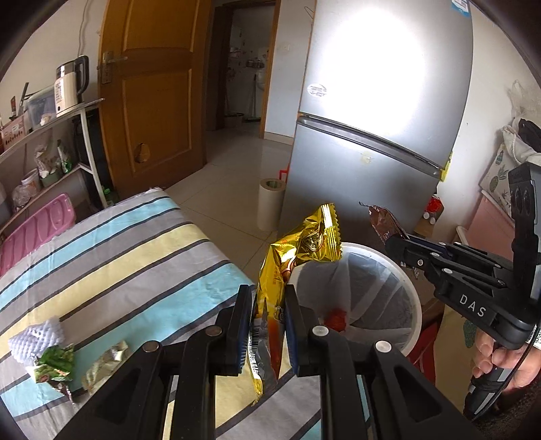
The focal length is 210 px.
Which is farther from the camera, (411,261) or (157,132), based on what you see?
(157,132)

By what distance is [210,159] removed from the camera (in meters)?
1.733

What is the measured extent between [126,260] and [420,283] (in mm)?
1248

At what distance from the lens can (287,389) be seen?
0.515 ft

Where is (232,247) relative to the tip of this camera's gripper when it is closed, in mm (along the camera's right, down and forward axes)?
(-172, 18, 850)

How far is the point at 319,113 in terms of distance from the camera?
0.522m

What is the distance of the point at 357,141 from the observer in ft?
1.682

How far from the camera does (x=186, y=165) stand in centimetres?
138.5

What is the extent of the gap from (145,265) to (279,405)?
0.758 ft

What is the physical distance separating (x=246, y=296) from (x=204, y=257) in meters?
0.181

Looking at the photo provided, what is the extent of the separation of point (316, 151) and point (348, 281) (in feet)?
1.313

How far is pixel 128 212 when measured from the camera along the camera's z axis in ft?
1.041

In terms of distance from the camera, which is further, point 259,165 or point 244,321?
point 259,165

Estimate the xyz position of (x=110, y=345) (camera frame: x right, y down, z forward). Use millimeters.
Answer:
(-172, 118, 154)

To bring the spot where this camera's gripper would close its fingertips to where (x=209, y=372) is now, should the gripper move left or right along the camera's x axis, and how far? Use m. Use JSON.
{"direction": "left", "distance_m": 0.018}

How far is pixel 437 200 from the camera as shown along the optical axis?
0.719 m

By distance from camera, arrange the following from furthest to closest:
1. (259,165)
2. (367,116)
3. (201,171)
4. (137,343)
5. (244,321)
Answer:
1. (259,165)
2. (201,171)
3. (367,116)
4. (137,343)
5. (244,321)

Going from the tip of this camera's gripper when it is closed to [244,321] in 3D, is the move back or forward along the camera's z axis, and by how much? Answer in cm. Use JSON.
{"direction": "back", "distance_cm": 4.8}

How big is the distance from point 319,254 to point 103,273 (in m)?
0.281

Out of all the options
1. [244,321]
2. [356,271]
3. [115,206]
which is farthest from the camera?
[356,271]

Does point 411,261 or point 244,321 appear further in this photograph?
point 411,261

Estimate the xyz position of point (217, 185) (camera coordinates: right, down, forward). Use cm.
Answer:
(-35.5, -36.1, 139.7)

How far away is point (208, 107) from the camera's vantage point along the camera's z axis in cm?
227.7

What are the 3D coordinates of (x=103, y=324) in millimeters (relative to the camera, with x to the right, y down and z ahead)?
(-191, 102, 169)

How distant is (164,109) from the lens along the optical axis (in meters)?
0.980

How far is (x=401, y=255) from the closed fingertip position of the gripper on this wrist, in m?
0.109

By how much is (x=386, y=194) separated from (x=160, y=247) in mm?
607
